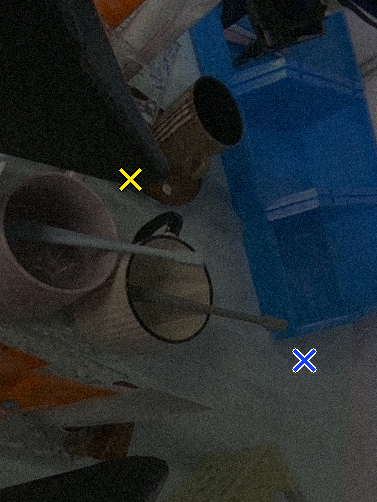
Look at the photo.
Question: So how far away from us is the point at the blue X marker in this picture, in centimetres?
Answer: 62.5

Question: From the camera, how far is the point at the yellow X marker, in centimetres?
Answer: 15.2

